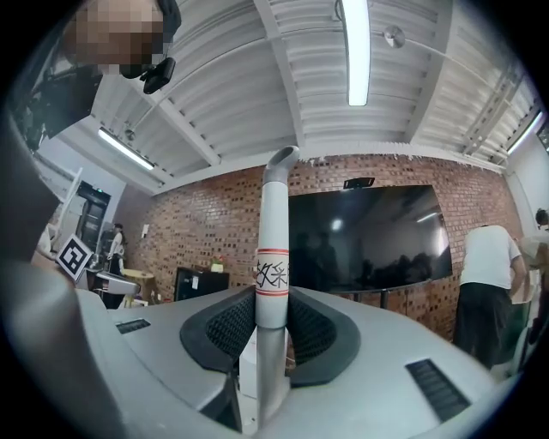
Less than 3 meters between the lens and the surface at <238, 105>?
Yep
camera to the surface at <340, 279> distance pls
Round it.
About 74 centimeters
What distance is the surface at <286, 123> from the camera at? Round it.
About 160 centimeters
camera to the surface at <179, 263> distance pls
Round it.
About 164 centimeters
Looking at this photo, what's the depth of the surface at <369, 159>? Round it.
About 138 centimeters
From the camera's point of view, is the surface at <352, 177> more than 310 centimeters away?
Nope
